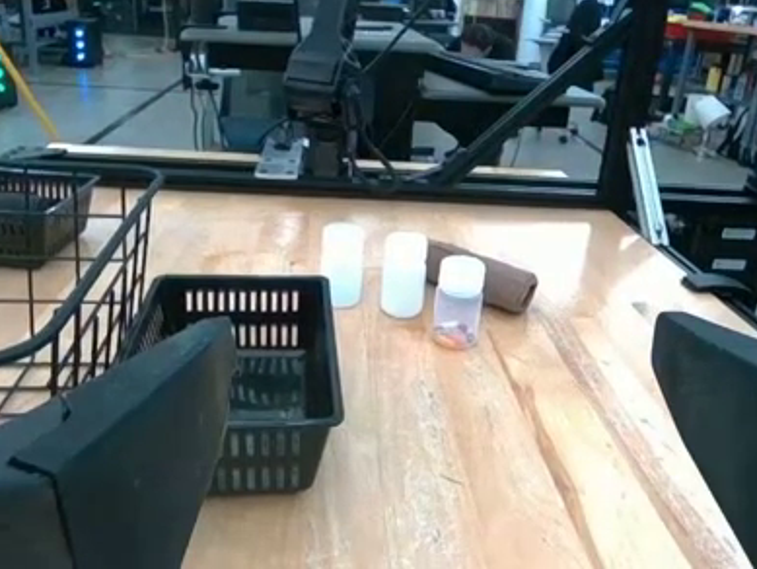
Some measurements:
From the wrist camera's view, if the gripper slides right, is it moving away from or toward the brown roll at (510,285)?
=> toward
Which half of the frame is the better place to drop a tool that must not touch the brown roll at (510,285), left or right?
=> left
